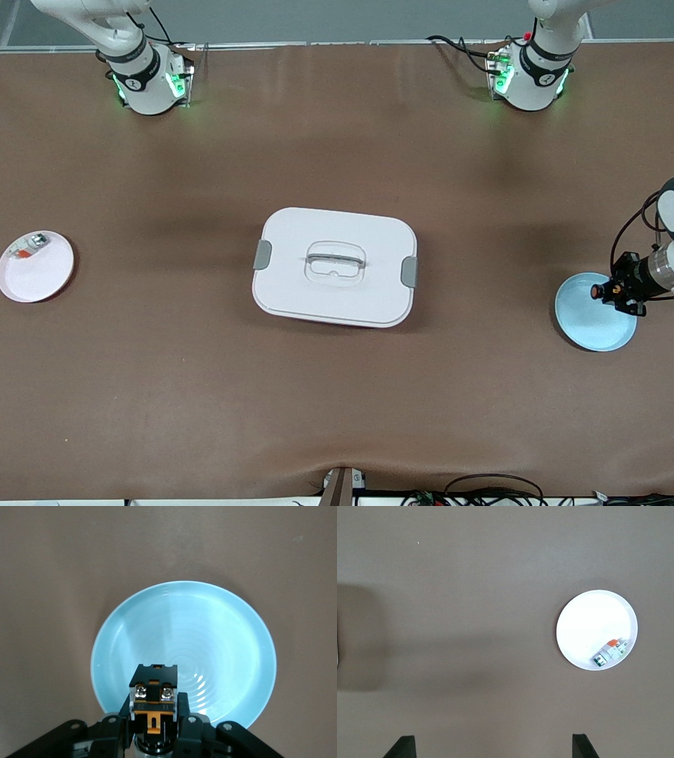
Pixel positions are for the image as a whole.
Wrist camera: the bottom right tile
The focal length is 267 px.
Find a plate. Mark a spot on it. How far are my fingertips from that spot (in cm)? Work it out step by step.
Where the fingertips would meet: pixel (494, 739), depth ≈ 16.4 cm
Plate: pixel (581, 623), depth ≈ 61.1 cm
Forward = object depth - fingertip depth = 61.1 - 16.4 = 44.7 cm
Right of the fingertips ≈ 17.2 cm
Down from the fingertips ≈ -10.7 cm
Distance = √(forward² + right² + down²) = √(44.7² + 17.2² + (-10.7)²) = 49.1 cm
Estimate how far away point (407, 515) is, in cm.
57.3
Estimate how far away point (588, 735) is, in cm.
66.6
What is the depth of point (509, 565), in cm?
59.3
